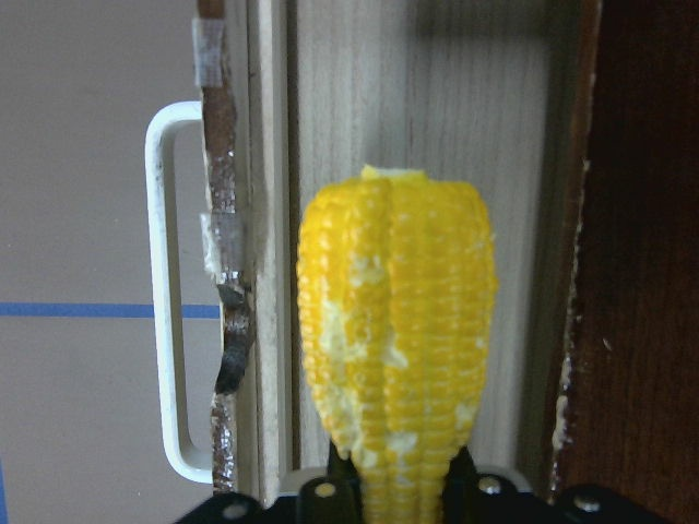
So how far away from us is the point at column 400, row 76 in this picture?
A: 226 millimeters
B: 147 millimeters
A
Tell me which of the point at column 386, row 457 and the point at column 11, row 423 is more distant from the lens.
A: the point at column 11, row 423
B: the point at column 386, row 457
A
how far between the point at column 143, row 439 and the point at column 620, row 417
A: 349 millimeters
B: 516 millimeters
C: 236 millimeters
A
